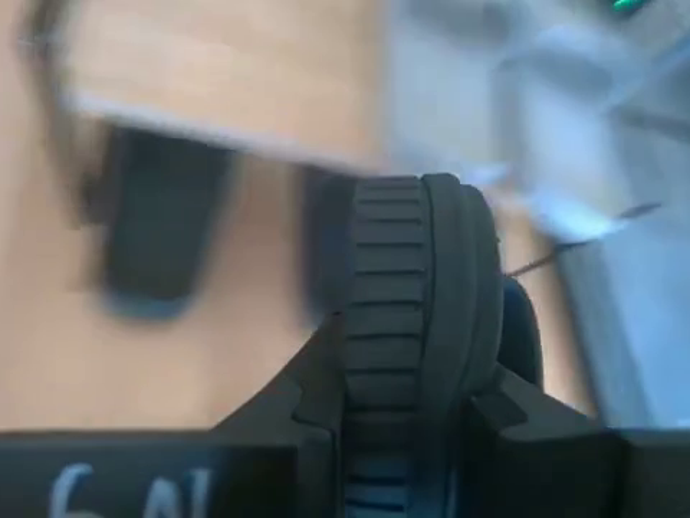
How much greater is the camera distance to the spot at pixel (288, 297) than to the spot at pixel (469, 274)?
320 millimetres.
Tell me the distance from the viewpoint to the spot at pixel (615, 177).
353 millimetres.
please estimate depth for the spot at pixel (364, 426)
71 millimetres.
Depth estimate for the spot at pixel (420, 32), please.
320 millimetres.
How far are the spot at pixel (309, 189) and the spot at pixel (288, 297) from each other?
99 millimetres.
